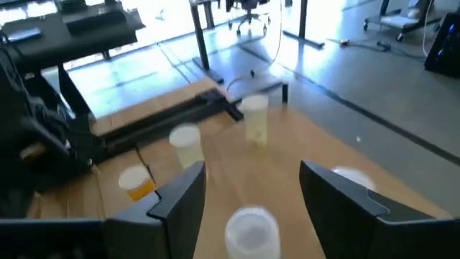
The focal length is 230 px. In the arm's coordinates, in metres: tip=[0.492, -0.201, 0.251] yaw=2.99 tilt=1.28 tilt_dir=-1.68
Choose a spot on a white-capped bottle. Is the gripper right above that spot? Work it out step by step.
White-capped bottle: pixel (251, 230)
Where the gripper would land: (261, 223)
Gap right in the picture ~ -0.007 m
Gap up in the picture ~ -0.002 m
Picture right, in the arm's axes = (cos(yaw), sin(yaw)) = (cos(2.99), sin(2.99)) = (-0.989, 0.151)
Picture up, in the arm's axes = (-sin(yaw), cos(yaw)) = (-0.151, -0.989)
Move = gap right * picture right + gap up * picture up = -0.007 * (-0.989, 0.151) + (-0.002) * (-0.151, -0.989) = (0.007, 0.001) m
Goal = tip + move = (0.492, -0.201) + (0.007, 0.001) = (0.499, -0.200) m
Length of the move = sqrt(0.007**2 + 0.001**2) = 0.007 m
Lined up (within 0.02 m)? 0.007 < 0.02, so yes
